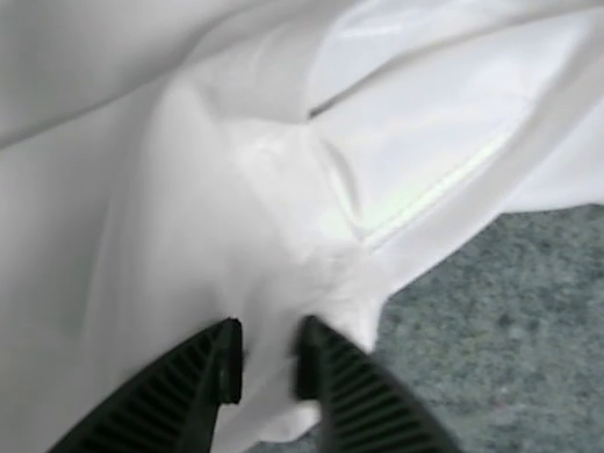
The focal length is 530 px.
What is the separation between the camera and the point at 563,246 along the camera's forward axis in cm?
15.1

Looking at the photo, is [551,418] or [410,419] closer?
[410,419]

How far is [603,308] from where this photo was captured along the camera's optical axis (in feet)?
0.487

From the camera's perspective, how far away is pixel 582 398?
5.69 inches

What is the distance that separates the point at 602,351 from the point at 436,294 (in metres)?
0.047

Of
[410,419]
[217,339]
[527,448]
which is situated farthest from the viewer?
[527,448]

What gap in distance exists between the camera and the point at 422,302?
0.150 metres

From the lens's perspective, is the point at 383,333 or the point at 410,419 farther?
the point at 383,333

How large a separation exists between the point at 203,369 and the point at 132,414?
0.059ft

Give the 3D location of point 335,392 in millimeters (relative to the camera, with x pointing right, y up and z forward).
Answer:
(6, -31, 98)

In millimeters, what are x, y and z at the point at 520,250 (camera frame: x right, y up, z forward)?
(62, -7, 151)

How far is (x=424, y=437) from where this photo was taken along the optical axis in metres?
0.086

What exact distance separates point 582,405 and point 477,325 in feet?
0.112

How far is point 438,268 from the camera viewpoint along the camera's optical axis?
15.1 cm

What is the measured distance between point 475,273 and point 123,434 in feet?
0.340

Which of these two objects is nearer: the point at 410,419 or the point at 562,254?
the point at 410,419

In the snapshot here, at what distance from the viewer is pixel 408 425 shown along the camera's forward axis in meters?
0.089

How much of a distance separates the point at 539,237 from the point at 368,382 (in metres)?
0.080

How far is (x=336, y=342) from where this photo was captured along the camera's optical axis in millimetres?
114

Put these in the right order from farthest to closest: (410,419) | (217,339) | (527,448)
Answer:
(527,448)
(217,339)
(410,419)

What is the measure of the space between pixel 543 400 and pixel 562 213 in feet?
0.172

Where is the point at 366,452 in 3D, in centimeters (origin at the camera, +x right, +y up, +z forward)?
(1.0, -3.6, 8.4)

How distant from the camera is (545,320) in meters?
0.148
